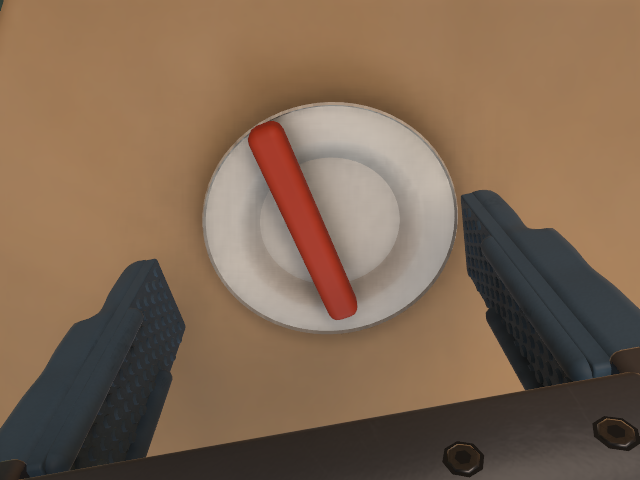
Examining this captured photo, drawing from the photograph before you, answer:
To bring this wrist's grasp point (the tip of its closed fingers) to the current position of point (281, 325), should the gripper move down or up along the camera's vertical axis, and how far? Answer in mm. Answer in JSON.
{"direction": "down", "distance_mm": 28}

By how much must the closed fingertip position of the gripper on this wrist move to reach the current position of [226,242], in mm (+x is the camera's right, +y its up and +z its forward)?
(-34, 7, 29)

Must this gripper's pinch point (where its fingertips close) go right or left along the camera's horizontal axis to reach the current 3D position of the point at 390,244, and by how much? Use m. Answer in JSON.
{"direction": "right", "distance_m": 0.030}

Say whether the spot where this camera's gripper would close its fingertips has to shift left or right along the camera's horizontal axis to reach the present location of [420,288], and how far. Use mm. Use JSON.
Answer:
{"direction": "right", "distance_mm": 42}

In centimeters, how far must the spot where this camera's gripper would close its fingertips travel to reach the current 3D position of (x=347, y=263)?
4.3

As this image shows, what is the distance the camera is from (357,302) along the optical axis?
0.196 metres

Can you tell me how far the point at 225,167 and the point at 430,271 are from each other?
0.089 meters

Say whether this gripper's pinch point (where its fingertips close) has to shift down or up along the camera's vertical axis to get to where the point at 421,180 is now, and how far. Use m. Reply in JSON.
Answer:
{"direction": "up", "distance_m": 0.029}

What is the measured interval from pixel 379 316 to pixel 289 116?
90 mm

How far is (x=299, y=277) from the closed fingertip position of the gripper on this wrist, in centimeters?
4.5

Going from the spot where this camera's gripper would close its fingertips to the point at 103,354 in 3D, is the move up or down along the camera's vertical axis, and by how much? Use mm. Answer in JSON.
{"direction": "down", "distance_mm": 19}

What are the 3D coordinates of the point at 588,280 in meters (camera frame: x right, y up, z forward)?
(0.053, -0.008, 0.095)

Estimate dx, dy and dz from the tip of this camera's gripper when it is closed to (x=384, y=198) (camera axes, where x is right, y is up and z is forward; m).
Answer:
(0.026, 0.024, 0.029)

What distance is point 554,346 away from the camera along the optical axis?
85 mm

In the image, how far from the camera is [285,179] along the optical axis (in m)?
0.157

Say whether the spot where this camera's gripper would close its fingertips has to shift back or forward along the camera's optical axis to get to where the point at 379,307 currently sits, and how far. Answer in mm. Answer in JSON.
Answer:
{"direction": "forward", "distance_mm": 44}

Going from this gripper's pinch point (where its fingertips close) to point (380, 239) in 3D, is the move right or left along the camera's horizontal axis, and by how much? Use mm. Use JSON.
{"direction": "right", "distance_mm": 26}

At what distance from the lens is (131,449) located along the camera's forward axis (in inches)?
4.43

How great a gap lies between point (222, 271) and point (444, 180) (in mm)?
91

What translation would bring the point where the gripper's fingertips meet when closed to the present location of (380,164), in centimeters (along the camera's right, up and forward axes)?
(2.3, 3.5, 1.8)
